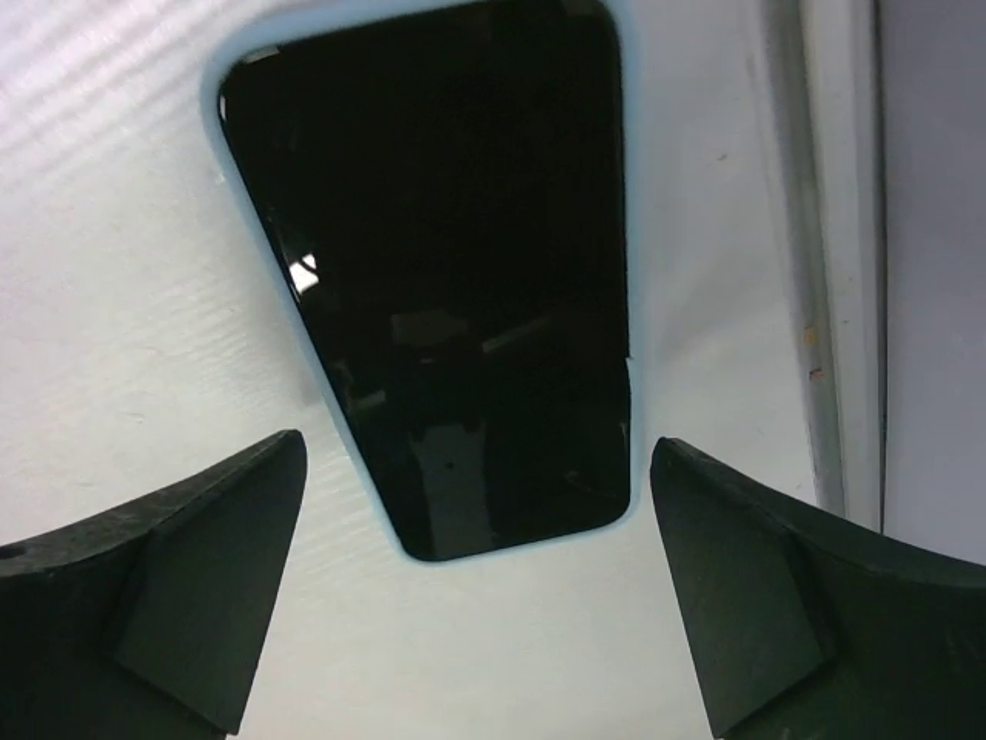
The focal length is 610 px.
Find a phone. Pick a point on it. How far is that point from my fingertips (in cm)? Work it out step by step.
Where the fingertips would meet: at (477, 444), depth ≈ 14.9 cm
Phone: at (447, 293), depth ≈ 12.9 cm
Ahead = object depth − fingertip depth = 12.9 − 14.9 = -2.0 cm
Right of the fingertips ≈ -0.6 cm
Down from the fingertips ≈ -3.4 cm
Total distance = √(ahead² + right² + down²) = √((-2.0)² + (-0.6)² + (-3.4)²) = 4.0 cm
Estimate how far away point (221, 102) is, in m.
0.101
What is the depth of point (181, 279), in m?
0.128
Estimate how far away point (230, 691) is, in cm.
10.5
